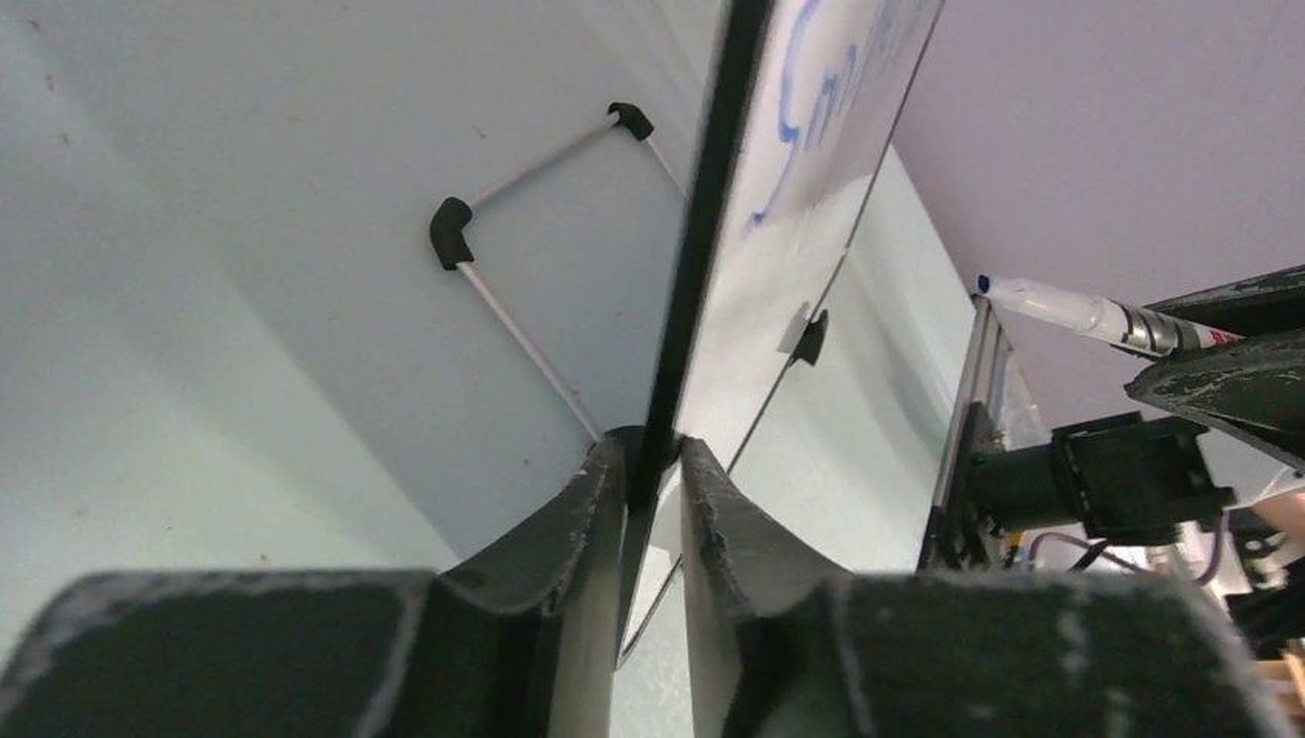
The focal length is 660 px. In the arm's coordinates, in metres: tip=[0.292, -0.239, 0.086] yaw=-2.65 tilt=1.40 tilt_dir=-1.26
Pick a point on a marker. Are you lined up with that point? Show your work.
Marker: pixel (1153, 334)
Going straight down, the gripper lands at: (454, 518)
Offset right in the picture ≈ 0.084 m
Offset up in the picture ≈ 0.029 m
Picture right, in the arm's axes = (cos(yaw), sin(yaw)) = (cos(-2.65), sin(-2.65)) = (-0.882, -0.472)
Picture up, in the arm's axes = (-sin(yaw), cos(yaw)) = (0.472, -0.882)
Move = offset right × picture right + offset up × picture up = 0.084 × (-0.882, -0.472) + 0.029 × (0.472, -0.882) = (-0.060, -0.065) m
Target = tip + move = (0.292, -0.239) + (-0.060, -0.065) = (0.232, -0.304) m
Length of the move = √((-0.060)² + (-0.065)²) = 0.088 m
Lined up (within 0.02 m)? 0.088 ≥ 0.02, so no
